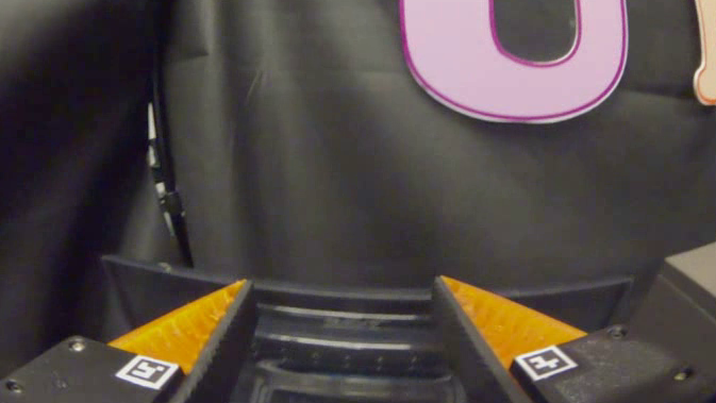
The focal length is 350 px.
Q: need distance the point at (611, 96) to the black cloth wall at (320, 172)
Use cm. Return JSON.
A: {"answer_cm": 34.4}
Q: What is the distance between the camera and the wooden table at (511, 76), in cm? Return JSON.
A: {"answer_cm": null}
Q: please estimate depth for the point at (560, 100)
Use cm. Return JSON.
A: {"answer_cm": 30.4}
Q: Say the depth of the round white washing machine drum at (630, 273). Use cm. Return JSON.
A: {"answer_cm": null}
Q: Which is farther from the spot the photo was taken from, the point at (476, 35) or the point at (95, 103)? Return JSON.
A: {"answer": "point at (476, 35)"}
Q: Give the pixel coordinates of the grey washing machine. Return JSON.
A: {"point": null}
